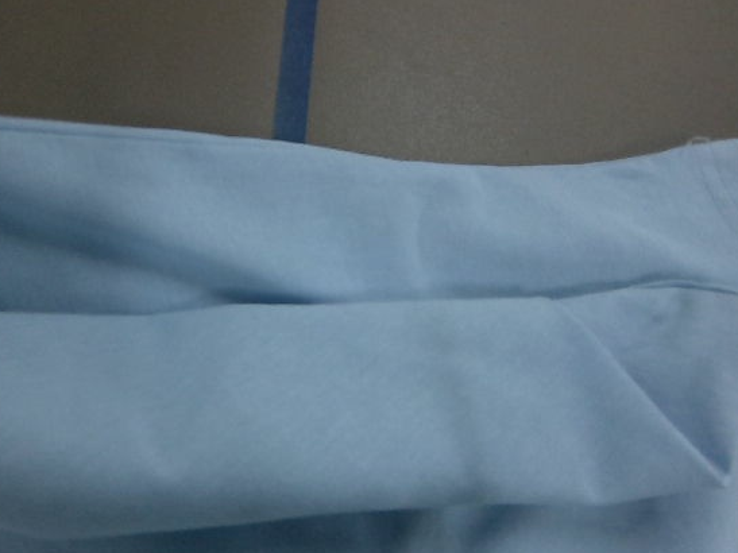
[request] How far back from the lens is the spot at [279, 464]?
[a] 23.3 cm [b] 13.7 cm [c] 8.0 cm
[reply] b
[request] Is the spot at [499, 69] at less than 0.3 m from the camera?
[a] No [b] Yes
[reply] b
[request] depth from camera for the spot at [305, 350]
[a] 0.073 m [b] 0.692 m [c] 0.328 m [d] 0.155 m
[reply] d
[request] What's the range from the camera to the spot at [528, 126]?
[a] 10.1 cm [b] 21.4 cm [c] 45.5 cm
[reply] b
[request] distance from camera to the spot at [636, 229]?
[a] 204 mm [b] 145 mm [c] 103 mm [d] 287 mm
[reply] a
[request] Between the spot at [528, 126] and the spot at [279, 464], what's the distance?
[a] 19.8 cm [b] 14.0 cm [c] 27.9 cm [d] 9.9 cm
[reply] b
